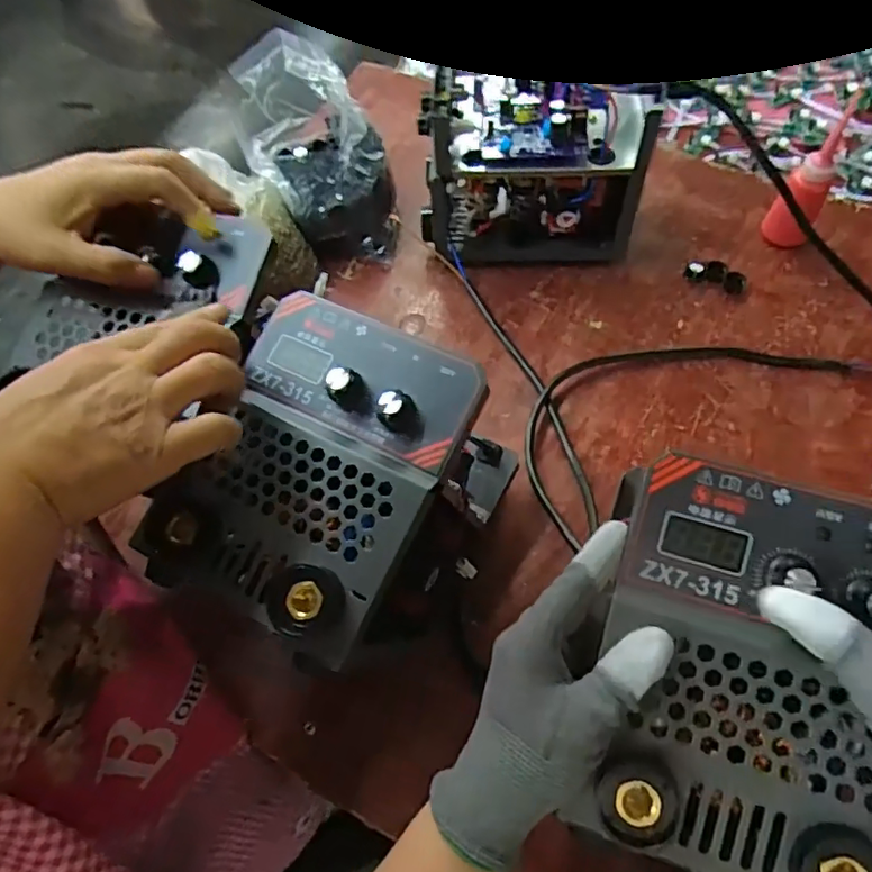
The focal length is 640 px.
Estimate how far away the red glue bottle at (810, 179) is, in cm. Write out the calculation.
Opposite edges: (857, 91), (775, 247)
Real span ~ 18.4 cm
Span in the image = sqrt((857 - 775)**2 + (247 - 91)**2) = 176 px
Depth = focal length * real span / span in the image = 640 * 18.4 / 176 = 66.9 cm
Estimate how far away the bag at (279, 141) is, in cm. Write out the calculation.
Opposite edges: (195, 101), (394, 250)
Real span ~ 28.4 cm
Span in the image = sqrt((394 - 195)**2 + (250 - 101)**2) = 249 px
Depth = focal length * real span / span in the image = 640 * 28.4 / 249 = 73.0 cm
